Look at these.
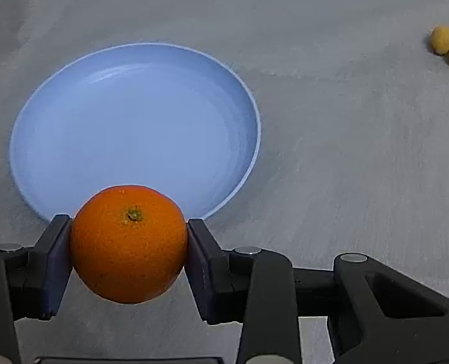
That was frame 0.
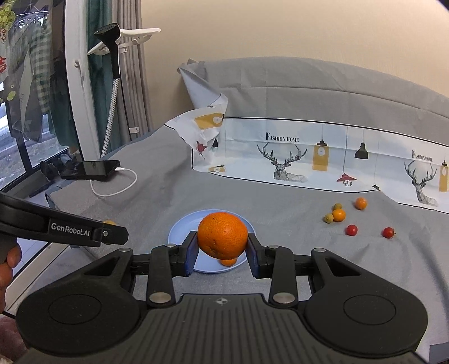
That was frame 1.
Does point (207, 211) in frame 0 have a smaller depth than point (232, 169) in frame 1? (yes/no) yes
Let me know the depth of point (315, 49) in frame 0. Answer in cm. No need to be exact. 43 cm
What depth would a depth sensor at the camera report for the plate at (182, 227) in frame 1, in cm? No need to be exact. 49 cm
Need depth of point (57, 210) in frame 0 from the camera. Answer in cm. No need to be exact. 34 cm
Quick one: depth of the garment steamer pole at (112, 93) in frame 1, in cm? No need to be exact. 74 cm
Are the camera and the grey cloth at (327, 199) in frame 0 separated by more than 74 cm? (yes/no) no
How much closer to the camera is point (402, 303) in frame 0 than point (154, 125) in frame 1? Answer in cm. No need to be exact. 109 cm
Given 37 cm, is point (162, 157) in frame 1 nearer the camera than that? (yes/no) no
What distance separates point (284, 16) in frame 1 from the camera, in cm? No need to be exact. 65 cm
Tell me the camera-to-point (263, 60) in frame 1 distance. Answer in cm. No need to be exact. 68 cm
